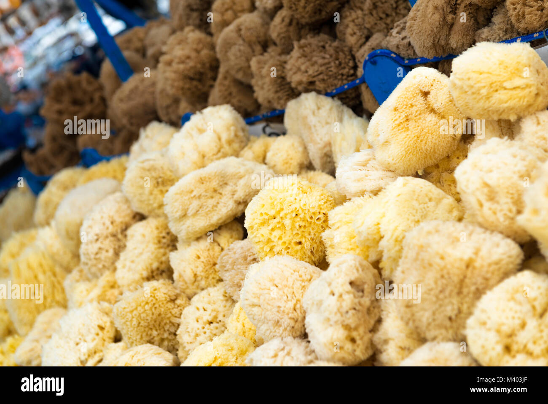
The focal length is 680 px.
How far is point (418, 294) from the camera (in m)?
0.645
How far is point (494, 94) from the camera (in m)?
0.709
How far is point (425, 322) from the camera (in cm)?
64.2
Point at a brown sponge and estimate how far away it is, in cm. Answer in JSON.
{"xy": [243, 44], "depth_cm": 116.4}
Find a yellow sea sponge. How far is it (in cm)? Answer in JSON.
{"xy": [449, 274], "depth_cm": 62.8}
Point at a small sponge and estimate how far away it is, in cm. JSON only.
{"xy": [343, 310], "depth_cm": 67.0}
